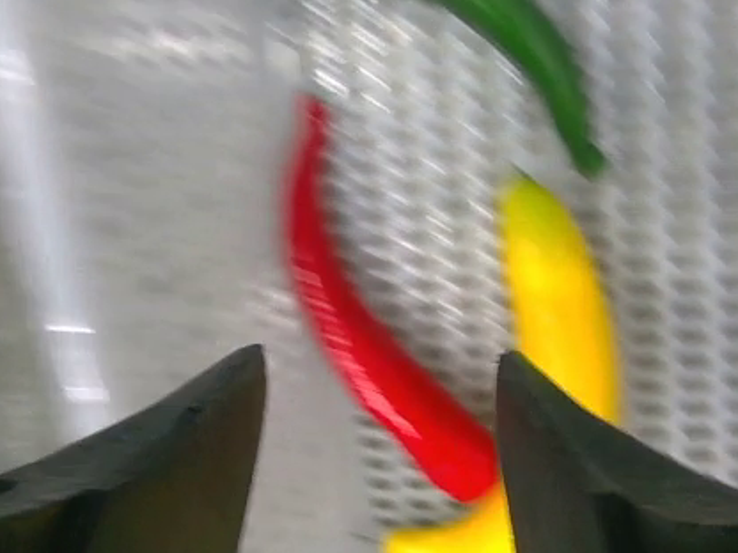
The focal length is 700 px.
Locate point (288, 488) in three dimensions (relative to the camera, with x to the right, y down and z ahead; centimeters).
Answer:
(-3.6, 9.4, 31.2)

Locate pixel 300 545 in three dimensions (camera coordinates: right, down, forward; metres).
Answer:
(-0.031, 0.121, 0.315)

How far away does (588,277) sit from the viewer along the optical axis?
0.225m

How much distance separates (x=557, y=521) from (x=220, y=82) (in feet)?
0.739

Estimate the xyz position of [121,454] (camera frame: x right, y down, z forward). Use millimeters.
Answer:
(-32, 23, 90)

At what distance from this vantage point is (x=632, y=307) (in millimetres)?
249

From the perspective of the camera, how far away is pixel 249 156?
0.902 ft

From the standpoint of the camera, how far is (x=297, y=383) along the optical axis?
0.295 meters

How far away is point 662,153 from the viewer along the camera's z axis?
0.766 feet

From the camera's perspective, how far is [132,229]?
28.9 centimetres

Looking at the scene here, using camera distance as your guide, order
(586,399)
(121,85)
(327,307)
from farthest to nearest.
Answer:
(121,85) → (327,307) → (586,399)

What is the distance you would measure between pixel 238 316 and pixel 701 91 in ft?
0.638

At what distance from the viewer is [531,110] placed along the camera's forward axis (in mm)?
242

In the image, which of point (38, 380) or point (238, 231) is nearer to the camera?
point (238, 231)

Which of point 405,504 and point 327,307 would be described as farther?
point 405,504

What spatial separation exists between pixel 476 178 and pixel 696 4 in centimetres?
9.1

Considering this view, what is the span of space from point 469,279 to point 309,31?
0.108m

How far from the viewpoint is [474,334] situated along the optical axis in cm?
26.6

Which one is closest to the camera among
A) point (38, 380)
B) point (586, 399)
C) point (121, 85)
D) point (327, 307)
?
point (586, 399)

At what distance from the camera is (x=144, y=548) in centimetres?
8.5

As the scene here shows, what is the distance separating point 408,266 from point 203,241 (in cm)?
8.6

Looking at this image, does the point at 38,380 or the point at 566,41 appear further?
the point at 38,380

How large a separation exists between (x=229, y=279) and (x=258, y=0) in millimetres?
109
